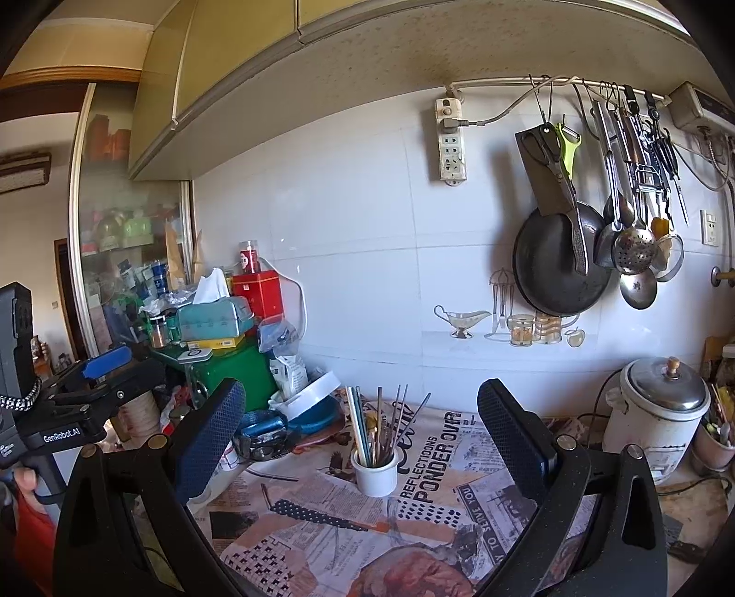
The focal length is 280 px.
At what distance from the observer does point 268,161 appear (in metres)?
0.777

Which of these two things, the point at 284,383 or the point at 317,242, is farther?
the point at 317,242

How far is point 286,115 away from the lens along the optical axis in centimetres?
60.7

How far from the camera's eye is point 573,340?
514 mm

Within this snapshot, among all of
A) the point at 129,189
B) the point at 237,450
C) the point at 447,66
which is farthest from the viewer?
the point at 129,189

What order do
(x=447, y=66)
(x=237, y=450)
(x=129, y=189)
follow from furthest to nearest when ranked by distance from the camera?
1. (x=129, y=189)
2. (x=237, y=450)
3. (x=447, y=66)

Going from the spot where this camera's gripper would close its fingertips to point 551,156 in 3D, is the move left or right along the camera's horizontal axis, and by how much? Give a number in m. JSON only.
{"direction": "right", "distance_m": 0.353}

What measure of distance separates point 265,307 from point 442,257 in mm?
509

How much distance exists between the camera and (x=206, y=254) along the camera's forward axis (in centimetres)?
100.8

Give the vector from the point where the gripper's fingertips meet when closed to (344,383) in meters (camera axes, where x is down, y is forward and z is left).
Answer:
(0.205, 0.703, 0.045)

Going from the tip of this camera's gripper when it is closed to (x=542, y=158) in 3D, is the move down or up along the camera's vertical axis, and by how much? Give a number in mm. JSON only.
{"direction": "up", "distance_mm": 306}

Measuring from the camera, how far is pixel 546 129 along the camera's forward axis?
0.377 metres

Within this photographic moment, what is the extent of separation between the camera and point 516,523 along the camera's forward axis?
343mm

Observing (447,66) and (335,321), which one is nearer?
(447,66)

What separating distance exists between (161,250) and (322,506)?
107.3 centimetres

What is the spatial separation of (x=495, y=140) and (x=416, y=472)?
75.6cm

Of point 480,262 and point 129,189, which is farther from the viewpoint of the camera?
point 129,189

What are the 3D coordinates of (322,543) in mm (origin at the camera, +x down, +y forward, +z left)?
(437, 376, 68)

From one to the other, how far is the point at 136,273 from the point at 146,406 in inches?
22.45

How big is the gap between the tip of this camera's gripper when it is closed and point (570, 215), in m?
0.498

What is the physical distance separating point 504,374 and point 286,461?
57.9 centimetres

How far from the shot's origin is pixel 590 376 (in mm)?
502

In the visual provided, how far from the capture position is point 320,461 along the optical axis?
24.08 inches

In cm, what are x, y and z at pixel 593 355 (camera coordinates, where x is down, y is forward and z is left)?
(12.4, 49.2, -55.3)

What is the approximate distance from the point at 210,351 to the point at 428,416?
23.81 inches

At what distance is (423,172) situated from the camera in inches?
23.18

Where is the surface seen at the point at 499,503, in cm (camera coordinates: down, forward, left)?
(39.3, 40.2, -27.5)
